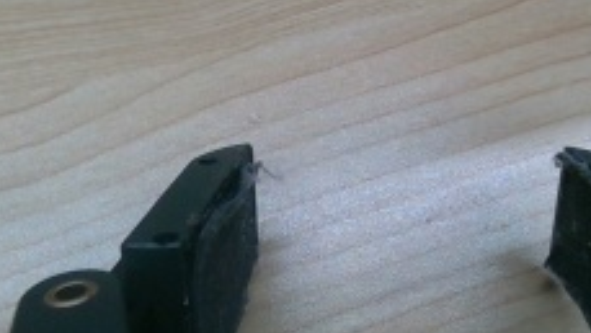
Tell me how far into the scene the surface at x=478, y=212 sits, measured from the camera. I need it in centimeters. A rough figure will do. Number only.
11
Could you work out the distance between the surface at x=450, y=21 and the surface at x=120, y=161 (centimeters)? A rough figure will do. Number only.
8
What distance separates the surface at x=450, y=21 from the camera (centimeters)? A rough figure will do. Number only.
14
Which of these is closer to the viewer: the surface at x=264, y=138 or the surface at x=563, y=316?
surface at x=563, y=316
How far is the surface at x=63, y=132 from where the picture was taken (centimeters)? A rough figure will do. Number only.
13
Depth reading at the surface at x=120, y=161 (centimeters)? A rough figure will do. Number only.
12
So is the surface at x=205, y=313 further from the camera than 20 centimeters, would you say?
No.
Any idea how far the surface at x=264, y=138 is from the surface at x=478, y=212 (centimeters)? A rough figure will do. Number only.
5
